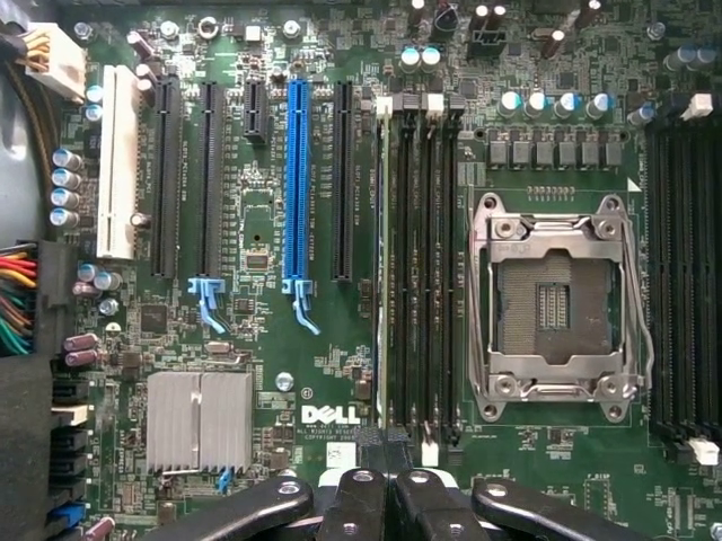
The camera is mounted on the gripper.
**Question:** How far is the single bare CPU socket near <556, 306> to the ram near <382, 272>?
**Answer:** Approx. 81 millimetres

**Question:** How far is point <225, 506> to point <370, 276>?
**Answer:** Approx. 135 millimetres

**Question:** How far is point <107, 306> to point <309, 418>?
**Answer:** Approx. 108 millimetres

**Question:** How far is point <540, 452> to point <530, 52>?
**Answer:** Approx. 187 millimetres

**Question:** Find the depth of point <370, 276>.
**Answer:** Approx. 206 millimetres

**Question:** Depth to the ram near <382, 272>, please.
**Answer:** Approx. 202 millimetres

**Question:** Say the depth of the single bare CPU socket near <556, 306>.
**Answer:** Approx. 202 millimetres

